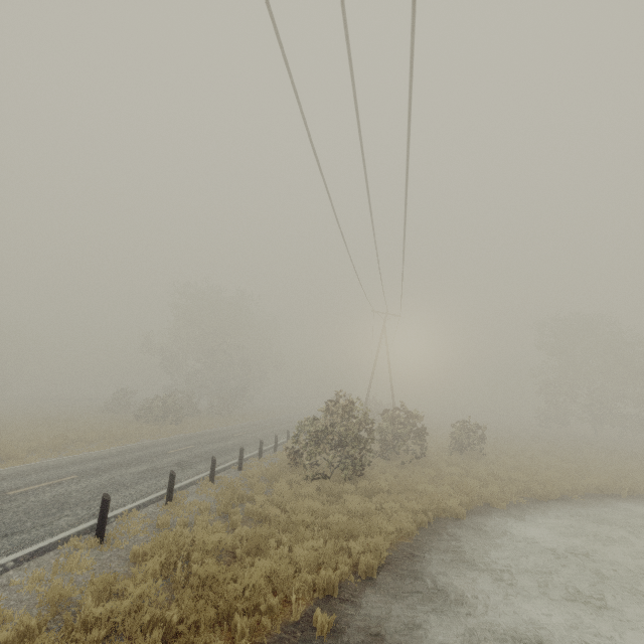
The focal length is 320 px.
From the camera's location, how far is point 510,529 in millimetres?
10430

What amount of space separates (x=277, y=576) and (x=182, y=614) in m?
1.76

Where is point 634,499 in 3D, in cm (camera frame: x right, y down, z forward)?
(1405, 798, 1448)

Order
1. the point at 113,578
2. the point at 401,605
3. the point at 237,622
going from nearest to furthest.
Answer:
the point at 237,622
the point at 113,578
the point at 401,605

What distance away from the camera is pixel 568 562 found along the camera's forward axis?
28.1 feet

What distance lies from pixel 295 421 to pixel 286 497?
2795 centimetres

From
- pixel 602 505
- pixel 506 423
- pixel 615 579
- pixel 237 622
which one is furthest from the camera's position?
pixel 506 423

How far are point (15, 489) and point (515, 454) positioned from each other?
1032 inches

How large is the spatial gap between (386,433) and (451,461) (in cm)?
377

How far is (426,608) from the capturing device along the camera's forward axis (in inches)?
248

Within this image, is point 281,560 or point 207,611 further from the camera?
point 281,560

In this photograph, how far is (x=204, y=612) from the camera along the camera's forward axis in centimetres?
496

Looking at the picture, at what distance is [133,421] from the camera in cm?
2858

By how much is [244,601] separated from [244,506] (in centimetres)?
492

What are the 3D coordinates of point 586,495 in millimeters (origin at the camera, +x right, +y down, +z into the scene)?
(11991, 7880, 14617)

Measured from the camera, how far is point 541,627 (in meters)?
6.02

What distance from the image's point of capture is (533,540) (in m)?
9.74

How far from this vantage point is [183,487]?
38.4 feet

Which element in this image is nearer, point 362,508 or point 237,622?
point 237,622

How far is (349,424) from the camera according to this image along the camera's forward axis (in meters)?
13.9

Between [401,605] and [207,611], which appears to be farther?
[401,605]

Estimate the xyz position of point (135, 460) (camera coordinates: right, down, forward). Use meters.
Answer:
(-8.43, 6.25, 14.55)
